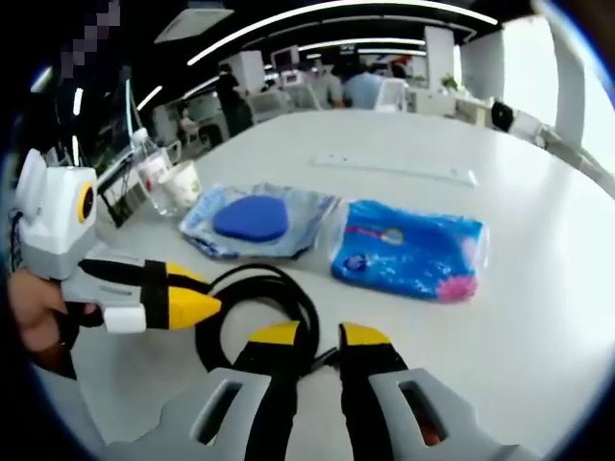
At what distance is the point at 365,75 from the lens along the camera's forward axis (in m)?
1.465

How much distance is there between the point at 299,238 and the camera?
20.1 cm

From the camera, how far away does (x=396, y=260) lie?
163 millimetres

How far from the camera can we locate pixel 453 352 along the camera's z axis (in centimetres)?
10.8

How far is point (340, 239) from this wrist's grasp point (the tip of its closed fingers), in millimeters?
76

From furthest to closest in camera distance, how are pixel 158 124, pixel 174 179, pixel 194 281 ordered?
pixel 158 124
pixel 174 179
pixel 194 281

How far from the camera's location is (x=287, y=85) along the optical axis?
8.591 ft

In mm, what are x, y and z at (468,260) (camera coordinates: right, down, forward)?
(133, 23, 142)

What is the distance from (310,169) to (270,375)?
328mm

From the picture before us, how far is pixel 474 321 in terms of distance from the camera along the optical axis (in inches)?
4.71

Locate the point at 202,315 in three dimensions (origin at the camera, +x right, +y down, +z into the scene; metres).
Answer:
(-0.086, 0.061, 0.127)

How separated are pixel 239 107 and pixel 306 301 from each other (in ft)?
11.356

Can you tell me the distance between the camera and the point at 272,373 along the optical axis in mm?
61

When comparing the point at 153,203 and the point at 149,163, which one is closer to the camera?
the point at 149,163

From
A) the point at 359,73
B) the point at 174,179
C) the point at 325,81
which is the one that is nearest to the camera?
the point at 174,179

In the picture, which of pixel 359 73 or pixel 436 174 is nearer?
pixel 436 174

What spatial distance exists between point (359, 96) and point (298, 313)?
205.6 cm

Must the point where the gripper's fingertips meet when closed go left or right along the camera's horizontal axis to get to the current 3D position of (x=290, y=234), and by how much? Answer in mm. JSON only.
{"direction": "left", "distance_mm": 39}

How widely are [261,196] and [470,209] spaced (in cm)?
28.6

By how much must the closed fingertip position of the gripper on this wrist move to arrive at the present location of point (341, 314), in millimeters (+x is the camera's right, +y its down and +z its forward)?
(8, 8, 24)

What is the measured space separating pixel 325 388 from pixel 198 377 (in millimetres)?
106

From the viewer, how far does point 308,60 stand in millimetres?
2401

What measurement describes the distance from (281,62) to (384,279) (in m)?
3.629

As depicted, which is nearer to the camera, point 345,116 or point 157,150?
point 157,150

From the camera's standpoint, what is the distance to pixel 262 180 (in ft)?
1.132

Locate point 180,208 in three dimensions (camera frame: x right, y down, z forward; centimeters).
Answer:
(-21.7, -4.0, 27.0)

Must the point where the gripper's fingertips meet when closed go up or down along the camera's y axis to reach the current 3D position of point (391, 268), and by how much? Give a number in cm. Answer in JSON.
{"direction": "up", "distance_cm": 2.7}
